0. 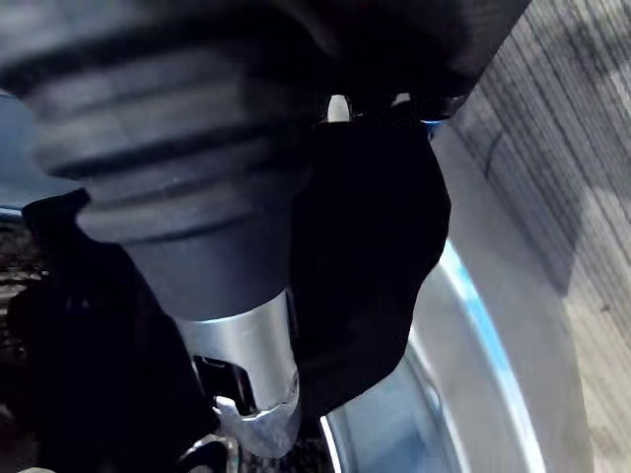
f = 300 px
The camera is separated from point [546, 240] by 34.4 cm.
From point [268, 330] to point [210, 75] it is 5.0 cm.
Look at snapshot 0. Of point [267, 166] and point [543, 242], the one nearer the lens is point [267, 166].
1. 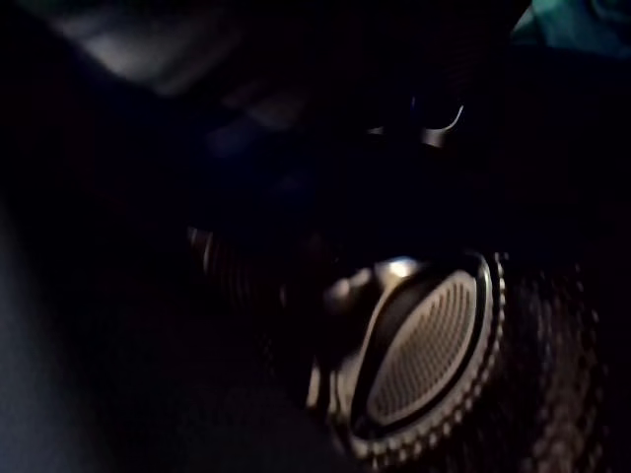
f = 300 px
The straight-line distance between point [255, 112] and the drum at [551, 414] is 9.7 cm.
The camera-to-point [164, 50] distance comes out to 7.2 cm.
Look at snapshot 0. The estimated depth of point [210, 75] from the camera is 4.7 cm.
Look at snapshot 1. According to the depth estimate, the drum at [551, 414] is 6.2 cm from the camera.
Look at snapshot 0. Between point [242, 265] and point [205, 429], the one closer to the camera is point [242, 265].
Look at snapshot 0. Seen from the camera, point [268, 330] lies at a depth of 6.5 cm.
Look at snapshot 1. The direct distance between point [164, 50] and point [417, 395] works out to 10.6 cm.
